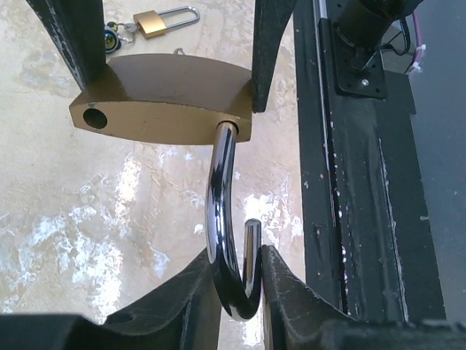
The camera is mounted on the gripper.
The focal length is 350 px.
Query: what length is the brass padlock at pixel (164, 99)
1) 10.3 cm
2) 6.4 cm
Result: 2) 6.4 cm
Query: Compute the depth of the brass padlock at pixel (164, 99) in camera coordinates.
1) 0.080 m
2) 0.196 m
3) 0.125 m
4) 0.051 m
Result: 3) 0.125 m
